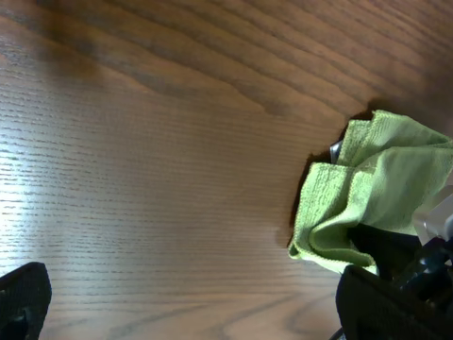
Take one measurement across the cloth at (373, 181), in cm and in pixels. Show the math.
Real span ≈ 14.5 cm
Opposite edges: (330, 269), (406, 117)
Span in pixels = sqrt((406 - 330)^2 + (269 - 117)^2) = 170 px
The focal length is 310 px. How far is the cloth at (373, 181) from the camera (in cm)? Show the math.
Depth = focal length * real span / span in pixels = 310 * 14.5 / 170 = 26.4 cm
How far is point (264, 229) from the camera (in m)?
0.27
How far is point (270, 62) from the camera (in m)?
0.21
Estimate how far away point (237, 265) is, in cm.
27.6
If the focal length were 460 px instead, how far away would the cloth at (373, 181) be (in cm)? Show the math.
Depth = focal length * real span / span in pixels = 460 * 14.5 / 170 = 39.2 cm
